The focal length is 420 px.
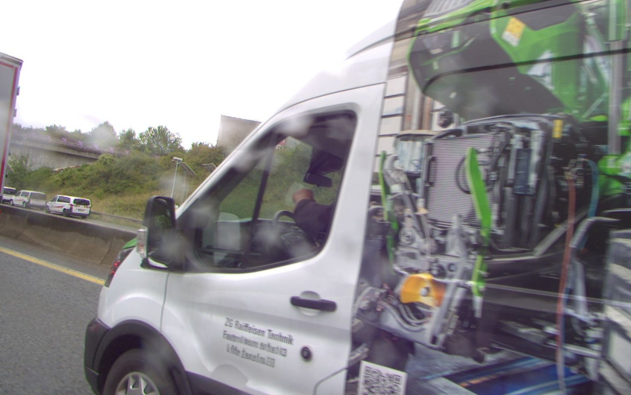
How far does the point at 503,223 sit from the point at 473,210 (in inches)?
3.9

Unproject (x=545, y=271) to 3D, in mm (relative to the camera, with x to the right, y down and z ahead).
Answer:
(694, 214, 1209)

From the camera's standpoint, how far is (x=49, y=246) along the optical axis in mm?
10611

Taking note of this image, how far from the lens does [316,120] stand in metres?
1.93

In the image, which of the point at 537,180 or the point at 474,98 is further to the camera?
the point at 474,98

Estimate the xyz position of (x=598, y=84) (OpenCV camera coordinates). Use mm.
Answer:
(799, -304, 1154)

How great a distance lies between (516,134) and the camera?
1.25m

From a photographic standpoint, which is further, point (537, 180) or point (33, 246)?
point (33, 246)

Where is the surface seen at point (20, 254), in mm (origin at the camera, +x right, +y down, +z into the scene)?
(-6326, 1195, 9228)

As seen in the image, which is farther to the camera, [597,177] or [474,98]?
[474,98]

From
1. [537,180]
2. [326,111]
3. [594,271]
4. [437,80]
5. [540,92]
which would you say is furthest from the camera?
[326,111]

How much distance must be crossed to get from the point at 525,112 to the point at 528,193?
237mm

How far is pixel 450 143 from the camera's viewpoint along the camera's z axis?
1397 millimetres

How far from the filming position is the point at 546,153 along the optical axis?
1192 millimetres

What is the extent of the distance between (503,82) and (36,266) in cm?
913

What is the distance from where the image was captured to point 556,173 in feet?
3.79

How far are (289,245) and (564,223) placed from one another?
4.50ft

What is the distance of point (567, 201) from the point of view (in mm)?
1138

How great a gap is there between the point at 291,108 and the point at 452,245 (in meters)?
0.95

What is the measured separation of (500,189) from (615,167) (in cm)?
30

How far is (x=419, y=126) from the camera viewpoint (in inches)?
59.7

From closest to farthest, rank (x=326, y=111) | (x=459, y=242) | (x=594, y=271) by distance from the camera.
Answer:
1. (x=594, y=271)
2. (x=459, y=242)
3. (x=326, y=111)

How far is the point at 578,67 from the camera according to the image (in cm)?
125
